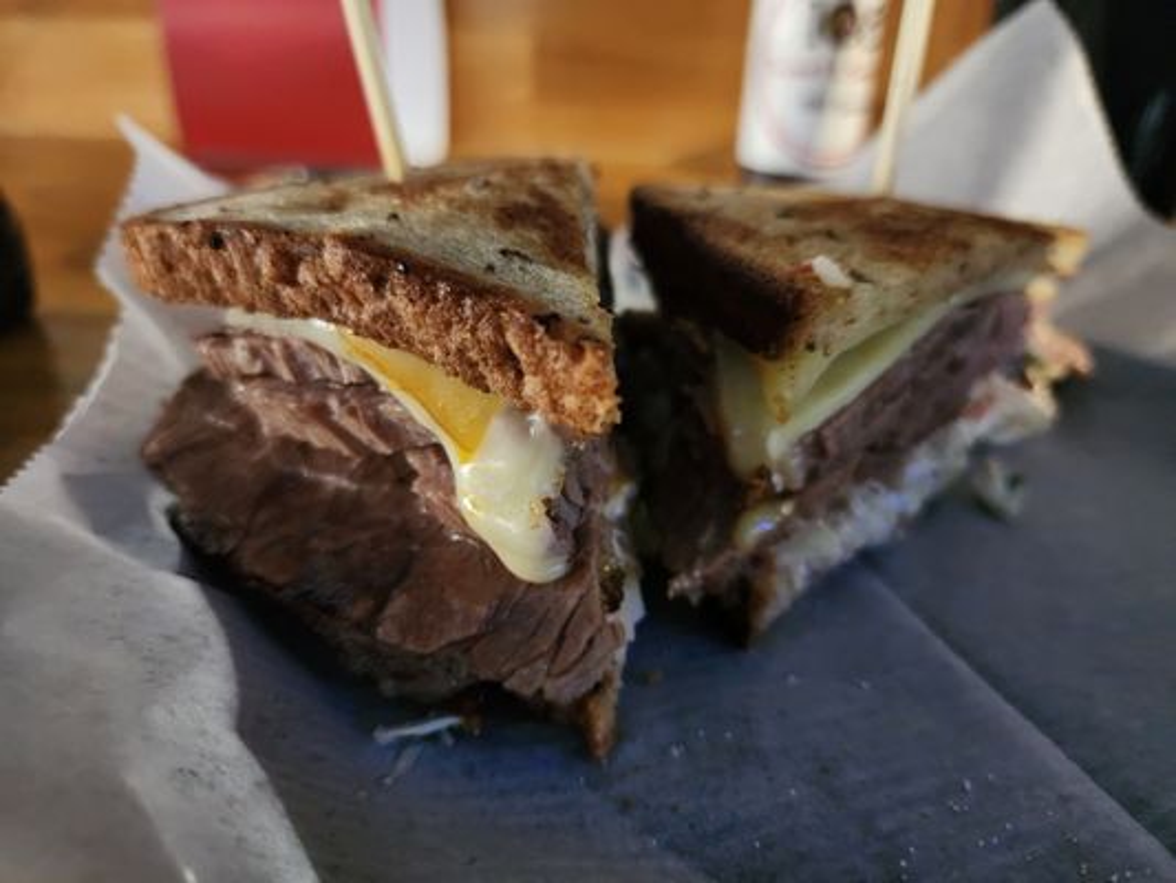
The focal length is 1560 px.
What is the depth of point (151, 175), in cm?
39.8
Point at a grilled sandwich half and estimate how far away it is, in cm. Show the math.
Location: (409, 424)
Edges: (276, 186), (594, 751)
Span in the image = √((594 - 276)² + (751 - 186)²) = 648 px
Physical span ≈ 11.9 cm
Depth = focal length · physical span / span in the image = 1560 · 11.9 / 648 = 28.6 cm
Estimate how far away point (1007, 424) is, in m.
0.39
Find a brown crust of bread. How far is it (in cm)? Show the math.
Location: (382, 310)
Edges: (126, 226), (616, 385)
Span in the image = √((616 - 126)² + (385 - 226)²) = 515 px
Physical span ≈ 8.9 cm
Depth = focal length · physical span / span in the image = 1560 · 8.9 / 515 = 27.0 cm
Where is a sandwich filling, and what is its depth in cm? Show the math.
Location: (391, 533)
Edges: (170, 400), (621, 665)
Span in the image = √((621 - 170)² + (665 - 400)²) = 523 px
Physical span ≈ 9.8 cm
Depth = focal length · physical span / span in the image = 1560 · 9.8 / 523 = 29.2 cm
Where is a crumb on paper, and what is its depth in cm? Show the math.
Location: (998, 488)
Edges: (978, 462), (1018, 515)
Span in the image = √((1018 - 978)² + (515 - 462)²) = 66 px
Physical span ≈ 1.6 cm
Depth = focal length · physical span / span in the image = 1560 · 1.6 / 66 = 37.8 cm
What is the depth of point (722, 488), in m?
0.33
